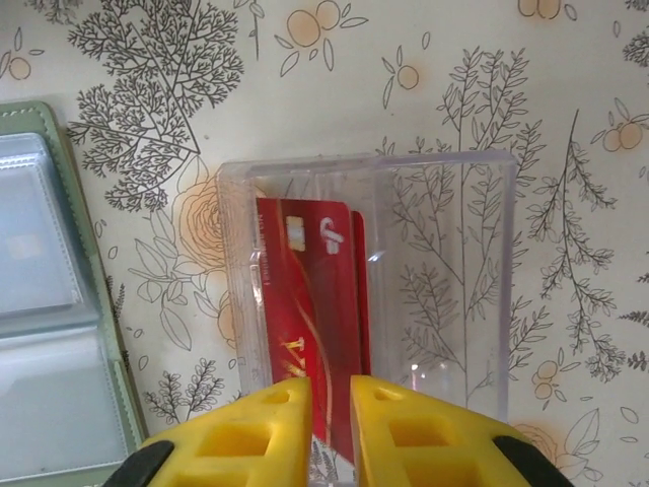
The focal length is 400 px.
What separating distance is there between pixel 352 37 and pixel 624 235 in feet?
0.459

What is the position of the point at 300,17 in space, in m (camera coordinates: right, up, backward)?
(-0.010, 0.082, -0.142)

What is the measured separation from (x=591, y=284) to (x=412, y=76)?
118 millimetres

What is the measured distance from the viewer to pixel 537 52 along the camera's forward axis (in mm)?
150

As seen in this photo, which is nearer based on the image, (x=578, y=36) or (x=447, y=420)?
(x=447, y=420)

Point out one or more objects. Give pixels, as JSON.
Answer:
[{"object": "red credit card", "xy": [304, 294]}, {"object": "clear plastic box", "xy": [446, 284]}]

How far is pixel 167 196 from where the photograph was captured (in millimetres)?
152

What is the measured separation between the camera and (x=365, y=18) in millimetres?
144

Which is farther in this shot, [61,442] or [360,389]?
[61,442]

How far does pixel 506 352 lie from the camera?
0.572 feet

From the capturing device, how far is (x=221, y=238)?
0.157 meters

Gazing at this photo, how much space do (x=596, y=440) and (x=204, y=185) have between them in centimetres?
21.4

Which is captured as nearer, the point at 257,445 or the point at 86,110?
the point at 257,445

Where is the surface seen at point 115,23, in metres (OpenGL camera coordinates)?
(-0.075, 0.078, -0.139)

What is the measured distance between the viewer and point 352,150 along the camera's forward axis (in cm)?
15.3

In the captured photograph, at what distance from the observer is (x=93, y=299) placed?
153 mm

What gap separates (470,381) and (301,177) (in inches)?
4.59

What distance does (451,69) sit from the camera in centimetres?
14.9
